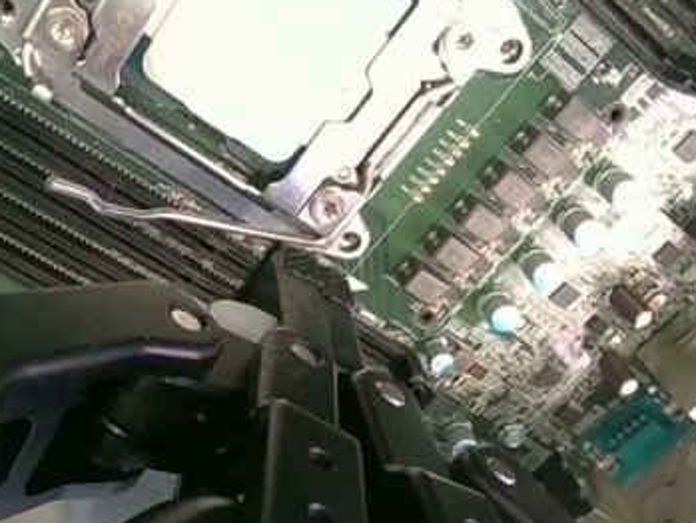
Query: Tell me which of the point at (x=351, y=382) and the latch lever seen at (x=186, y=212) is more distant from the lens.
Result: the latch lever seen at (x=186, y=212)
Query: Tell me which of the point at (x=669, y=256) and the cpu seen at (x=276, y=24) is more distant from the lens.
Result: the point at (x=669, y=256)
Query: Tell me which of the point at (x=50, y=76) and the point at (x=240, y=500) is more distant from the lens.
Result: the point at (x=50, y=76)
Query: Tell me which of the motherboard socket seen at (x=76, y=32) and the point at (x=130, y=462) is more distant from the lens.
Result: the motherboard socket seen at (x=76, y=32)
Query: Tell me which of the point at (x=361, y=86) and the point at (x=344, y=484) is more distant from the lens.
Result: the point at (x=361, y=86)
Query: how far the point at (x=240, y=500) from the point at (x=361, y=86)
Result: 0.112 metres
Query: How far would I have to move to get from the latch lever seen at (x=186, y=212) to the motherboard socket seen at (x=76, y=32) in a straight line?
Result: 0.048 metres
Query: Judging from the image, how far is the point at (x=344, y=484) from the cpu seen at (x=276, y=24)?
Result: 0.107 metres
